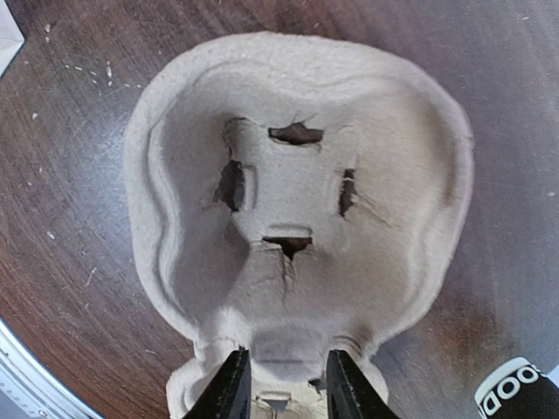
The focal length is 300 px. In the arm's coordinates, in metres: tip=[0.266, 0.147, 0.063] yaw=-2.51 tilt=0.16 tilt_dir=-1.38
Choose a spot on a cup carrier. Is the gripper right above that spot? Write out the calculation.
Cup carrier: pixel (297, 202)
Going straight down, the gripper lands at: (286, 349)
Error right in the image ≈ 0.008 m
Error up in the image ≈ 0.046 m
Image right, in the arm's axes = (cos(yaw), sin(yaw)) = (cos(-2.51), sin(-2.51)) = (-0.807, -0.590)
Image up, in the arm's axes = (-sin(yaw), cos(yaw)) = (0.590, -0.807)
Move = error right * image right + error up * image up = 0.008 * (-0.807, -0.590) + 0.046 * (0.590, -0.807) = (0.021, -0.042) m
New position = tip + move = (0.266, 0.147) + (0.021, -0.042) = (0.287, 0.105) m
Distance to move = sqrt(0.021^2 + (-0.042)^2) = 0.047 m
Lined up (within 0.02 m)? 0.047 >= 0.02, so no
